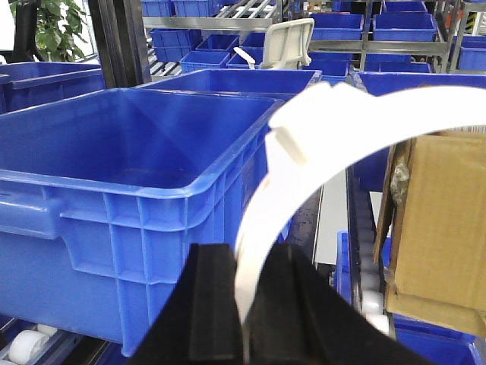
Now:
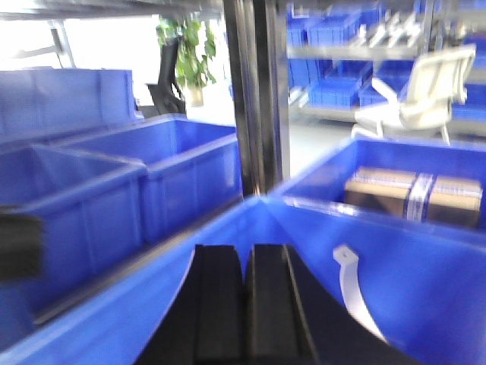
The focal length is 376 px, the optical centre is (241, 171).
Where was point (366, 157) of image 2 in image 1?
[218, 86]
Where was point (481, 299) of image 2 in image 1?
hidden
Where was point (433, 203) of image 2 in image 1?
hidden
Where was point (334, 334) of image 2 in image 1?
on the gripper
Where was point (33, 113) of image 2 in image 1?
out of view
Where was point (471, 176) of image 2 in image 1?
[293, 92]
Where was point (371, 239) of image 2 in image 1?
[205, 107]
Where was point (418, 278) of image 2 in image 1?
[237, 130]
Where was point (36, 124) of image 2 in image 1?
out of view
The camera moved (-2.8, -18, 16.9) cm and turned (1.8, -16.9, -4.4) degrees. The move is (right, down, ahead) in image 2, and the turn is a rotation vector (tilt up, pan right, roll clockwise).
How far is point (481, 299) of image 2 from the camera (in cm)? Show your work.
Match in image 1: hidden, so can't triangulate
Estimated depth ~ 44.4 cm
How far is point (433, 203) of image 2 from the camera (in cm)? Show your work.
Match in image 1: hidden, so can't triangulate
Estimated depth ~ 73.7 cm
